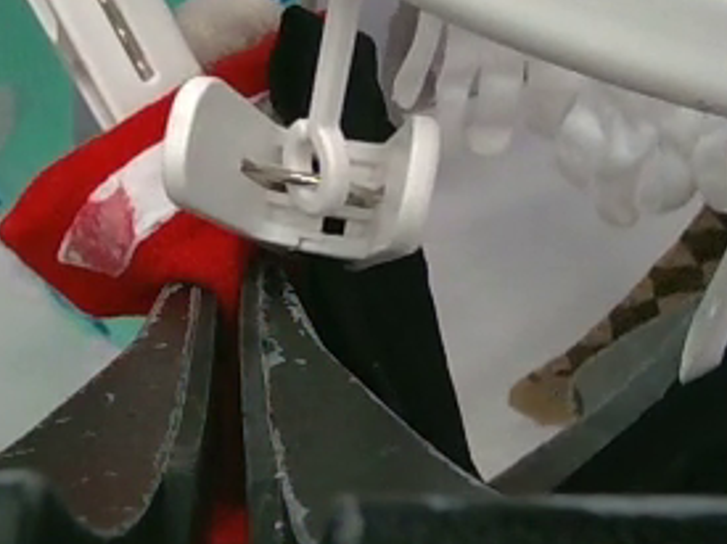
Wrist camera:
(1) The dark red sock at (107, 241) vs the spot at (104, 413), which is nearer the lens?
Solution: The spot at (104, 413)
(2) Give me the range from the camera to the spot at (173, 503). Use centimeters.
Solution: 7.0 cm
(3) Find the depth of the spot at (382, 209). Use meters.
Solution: 0.137 m
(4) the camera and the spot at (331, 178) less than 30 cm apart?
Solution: Yep
